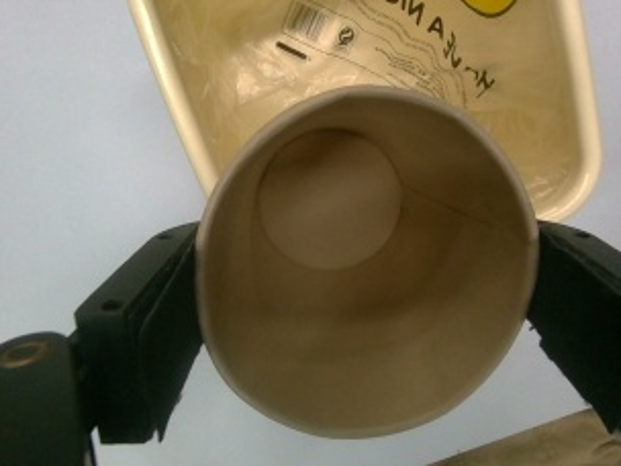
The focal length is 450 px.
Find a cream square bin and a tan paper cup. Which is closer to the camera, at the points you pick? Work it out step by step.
Cream square bin: at (260, 41), depth: about 28.1 cm
Tan paper cup: at (368, 254), depth: about 17.5 cm
Comparison: 17.5 < 28.1
Closer: tan paper cup
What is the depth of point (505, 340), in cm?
9.4
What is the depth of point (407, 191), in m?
0.166
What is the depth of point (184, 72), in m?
0.170
